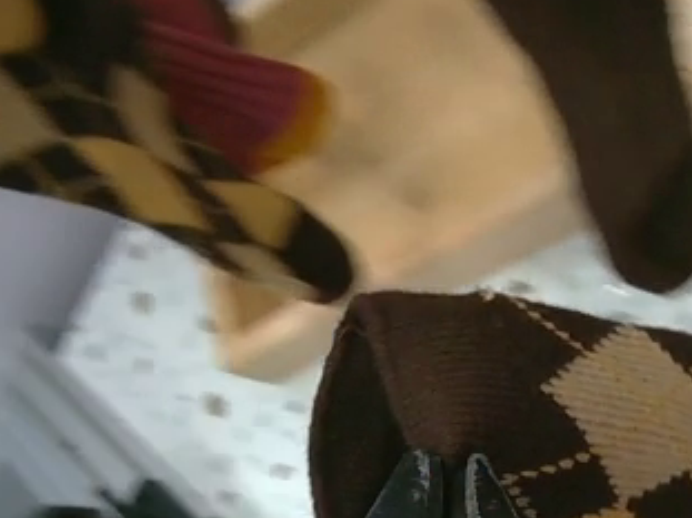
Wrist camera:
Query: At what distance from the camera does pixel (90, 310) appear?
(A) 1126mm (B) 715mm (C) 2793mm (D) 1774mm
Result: (B) 715mm
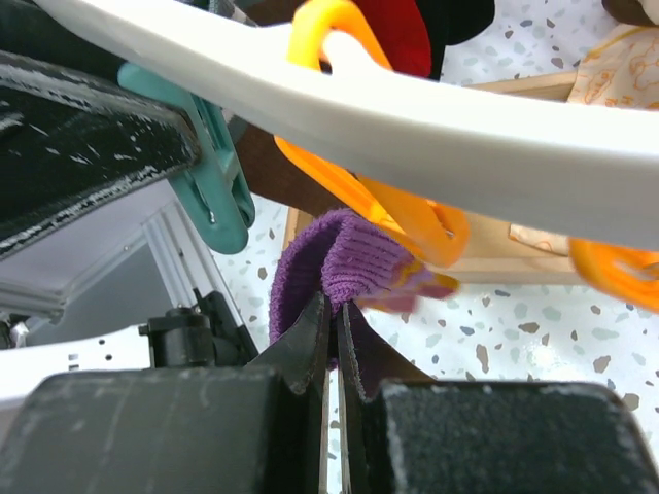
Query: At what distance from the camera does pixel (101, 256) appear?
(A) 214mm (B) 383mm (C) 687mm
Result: (C) 687mm
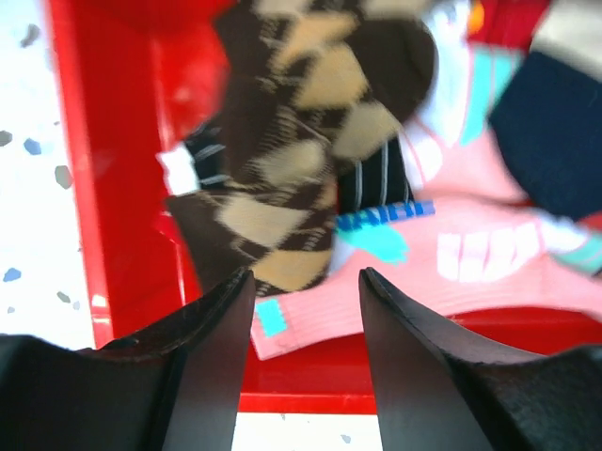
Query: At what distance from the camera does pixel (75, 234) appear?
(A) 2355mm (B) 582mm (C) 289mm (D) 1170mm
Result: (C) 289mm
